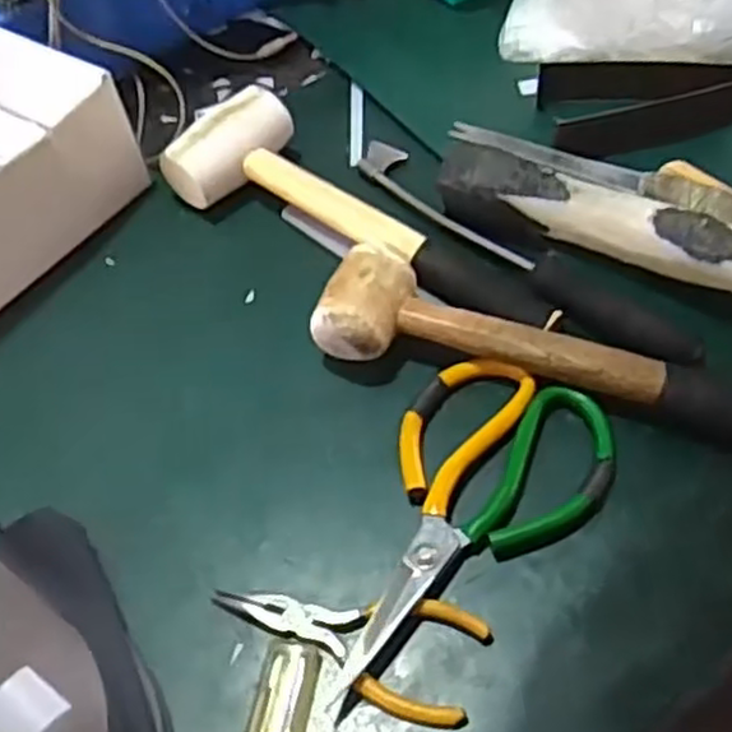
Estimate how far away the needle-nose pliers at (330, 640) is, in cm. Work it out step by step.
Edges: (222, 609), (481, 619)
Real size across the line of sight ≈ 11.4 cm
Size in pixels = sqrt((481 - 222)^2 + (619 - 609)^2) = 259 px
Focal length ≈ 860 px
Depth = focal length * real size / size in pixels = 860 * 11.4 / 259 = 37.9 cm
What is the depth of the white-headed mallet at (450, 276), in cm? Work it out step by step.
Edges: (164, 150), (703, 356)
Real size across the line of sight ≈ 33.7 cm
Size in pixels = sqrt((703 - 164)^2 + (356 - 150)^2) = 577 px
Depth = focal length * real size / size in pixels = 860 * 33.7 / 577 = 50.2 cm
